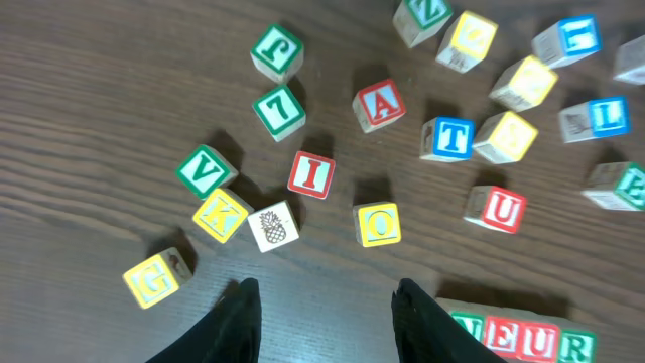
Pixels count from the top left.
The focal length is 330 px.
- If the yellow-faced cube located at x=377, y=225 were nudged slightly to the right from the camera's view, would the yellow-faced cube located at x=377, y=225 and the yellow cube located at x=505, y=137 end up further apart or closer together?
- closer together
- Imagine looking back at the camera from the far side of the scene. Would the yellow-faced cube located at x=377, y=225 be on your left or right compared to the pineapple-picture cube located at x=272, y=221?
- left
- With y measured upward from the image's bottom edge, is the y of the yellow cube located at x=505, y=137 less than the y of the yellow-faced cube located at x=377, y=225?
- no
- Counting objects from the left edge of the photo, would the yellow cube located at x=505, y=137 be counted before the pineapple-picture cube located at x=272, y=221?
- no
